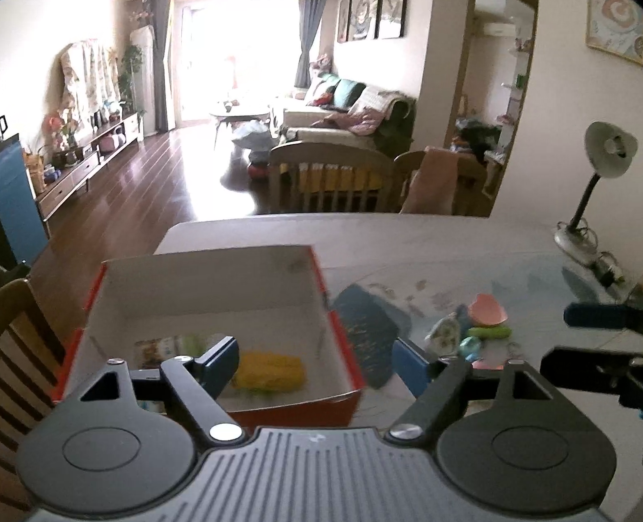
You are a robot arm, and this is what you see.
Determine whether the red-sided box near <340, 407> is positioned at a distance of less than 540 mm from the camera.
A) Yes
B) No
A)
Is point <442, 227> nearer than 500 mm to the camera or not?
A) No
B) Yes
A)
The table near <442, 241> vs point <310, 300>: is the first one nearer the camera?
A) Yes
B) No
B)
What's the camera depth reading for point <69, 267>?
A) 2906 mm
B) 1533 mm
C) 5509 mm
B)
